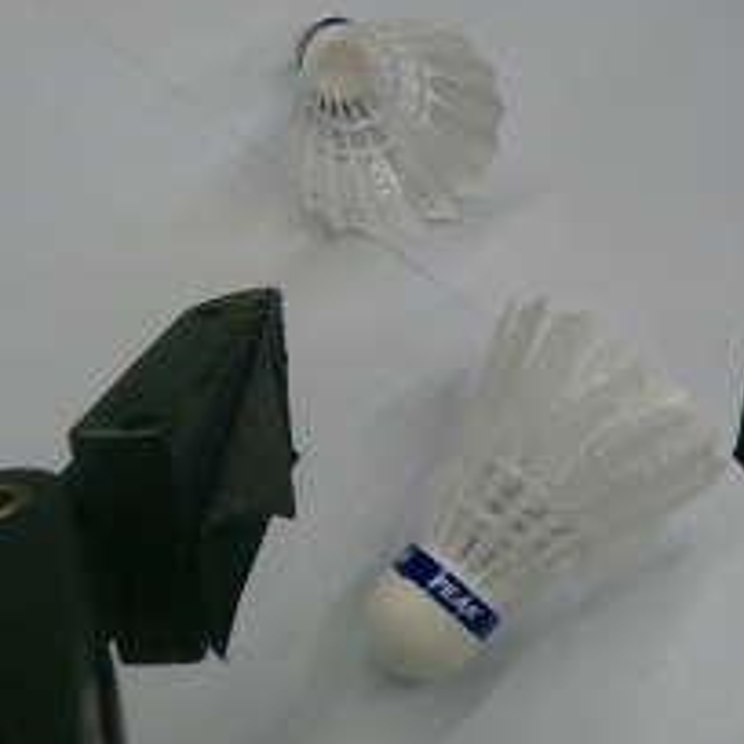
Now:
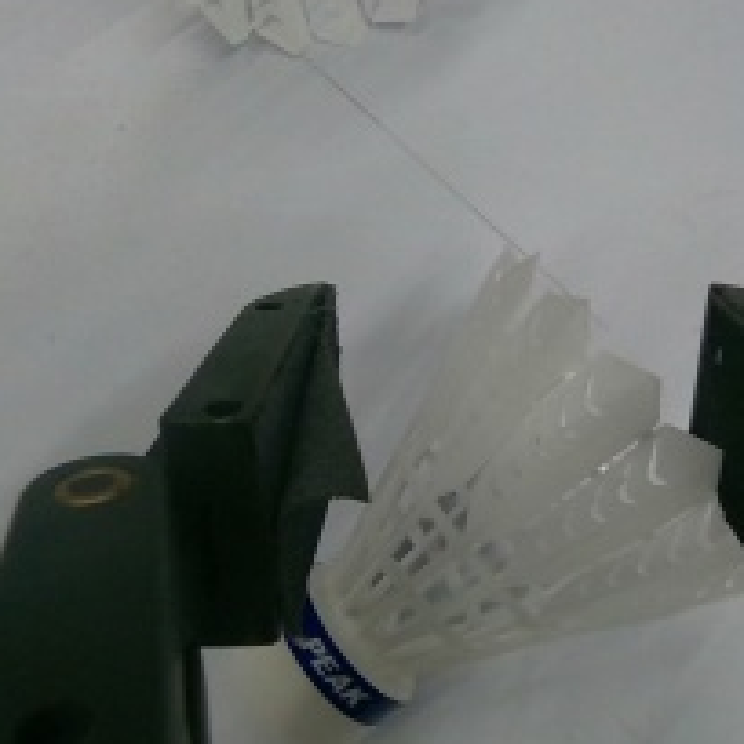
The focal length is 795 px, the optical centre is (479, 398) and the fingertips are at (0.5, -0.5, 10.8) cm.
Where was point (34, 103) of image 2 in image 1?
[206, 268]
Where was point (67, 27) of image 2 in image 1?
[228, 224]
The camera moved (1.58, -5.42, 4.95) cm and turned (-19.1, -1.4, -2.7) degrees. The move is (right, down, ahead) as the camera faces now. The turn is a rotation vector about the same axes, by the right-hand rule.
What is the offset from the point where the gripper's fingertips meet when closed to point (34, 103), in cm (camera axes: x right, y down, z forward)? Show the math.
Same point in image 1: (206, 268)
Lens distortion: small
With the camera's turn undone = (206, 268) rotated by (19.1, 1.4, 2.7) degrees = (209, -44)
Parallax in x = 209 - 34 = 175 px
Pixels from centre = 209 - 479 = -270 px
Depth = (focal length * move right - pixels from centre * move ahead) / parallax = (795 * 1.58 - (-270) * 4.95) / 175 = (1256.1 - (-1336.5)) / 175 = 2592.6 / 175 = 14.8 cm
Right of the camera = (x - centre x) * depth / focal length = (34 - 479) * 14.8 / 795 = -8.3 cm
Down from the camera = (y - centre y) * depth / focal length = (103 - 398) * 14.8 / 795 = -5.5 cm
From the fingertips = (right, down, depth) - fingertips = (-8.3, -5.5, 14.8) - (0.5, -0.5, 10.8) = (-8.8, -5.0, 4.0) cm
Between the fingers? no
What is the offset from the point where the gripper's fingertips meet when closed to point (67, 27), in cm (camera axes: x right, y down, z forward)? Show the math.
Same point in image 1: (228, 224)
Lens distortion: small
With the camera's turn undone = (228, 224) rotated by (19.1, 1.4, 2.7) degrees = (231, -99)
Parallax in x = 231 - 67 = 164 px
Pixels from centre = 231 - 479 = -248 px
Depth = (focal length * move right - pixels from centre * move ahead) / parallax = (795 * 1.58 - (-248) * 4.95) / 164 = (1256.1 - (-1227.6)) / 164 = 2483.7 / 164 = 15.1 cm
Right of the camera ~ -7.9 cm
Down from the camera ~ -7.2 cm
From the fingertips = (right, down, depth) - fingertips = (-7.9, -7.2, 15.1) - (0.5, -0.5, 10.8) = (-8.4, -6.7, 4.3) cm
Between the fingers? no
